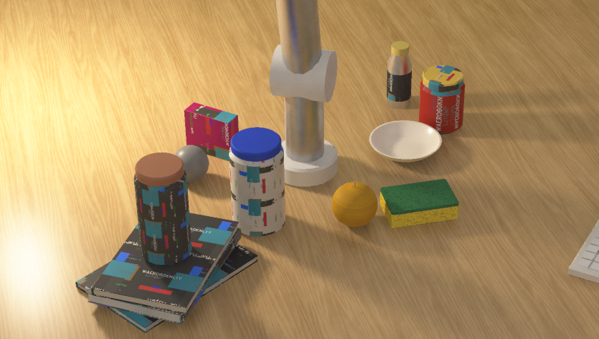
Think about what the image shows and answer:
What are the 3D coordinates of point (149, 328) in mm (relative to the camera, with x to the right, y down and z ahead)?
(-208, 220, 1878)

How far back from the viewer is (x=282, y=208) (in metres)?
2.048

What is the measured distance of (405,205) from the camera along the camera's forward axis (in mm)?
2064

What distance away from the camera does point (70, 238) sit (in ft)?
6.754

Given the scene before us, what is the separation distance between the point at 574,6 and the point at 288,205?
86.9cm

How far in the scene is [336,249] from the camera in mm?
2025

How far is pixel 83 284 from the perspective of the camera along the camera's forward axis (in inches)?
76.74

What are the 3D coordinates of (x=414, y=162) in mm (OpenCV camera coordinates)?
(189, -11, 2217)

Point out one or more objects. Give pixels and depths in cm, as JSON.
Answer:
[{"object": "book", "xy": [167, 280], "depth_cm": 190.7}, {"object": "sponge", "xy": [419, 203], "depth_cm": 206.6}]

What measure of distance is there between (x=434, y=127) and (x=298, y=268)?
426 mm

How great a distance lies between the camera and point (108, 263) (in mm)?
1988

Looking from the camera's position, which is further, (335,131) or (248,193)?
(335,131)

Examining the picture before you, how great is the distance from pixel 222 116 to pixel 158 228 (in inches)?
14.25

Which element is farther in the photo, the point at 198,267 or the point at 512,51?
the point at 512,51

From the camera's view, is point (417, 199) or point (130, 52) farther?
point (130, 52)

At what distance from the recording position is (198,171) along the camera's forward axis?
2149mm

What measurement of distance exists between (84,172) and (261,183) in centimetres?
36.4

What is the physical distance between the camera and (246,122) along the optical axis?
2329mm
